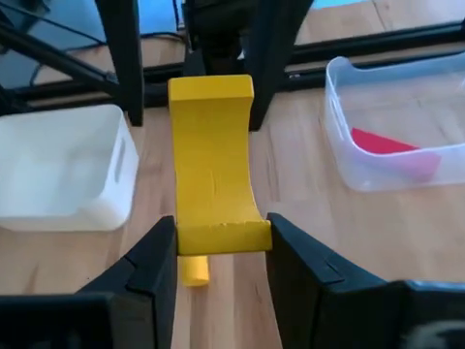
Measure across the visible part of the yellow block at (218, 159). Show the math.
Actual size: about 6.1 cm
Opposite edges: (213, 75), (225, 252)
Size in pixels = sqrt((225 - 213)^2 + (252 - 75)^2) = 177 px
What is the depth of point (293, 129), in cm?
41.3
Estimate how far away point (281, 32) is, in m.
0.112
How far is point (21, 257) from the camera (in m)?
0.396
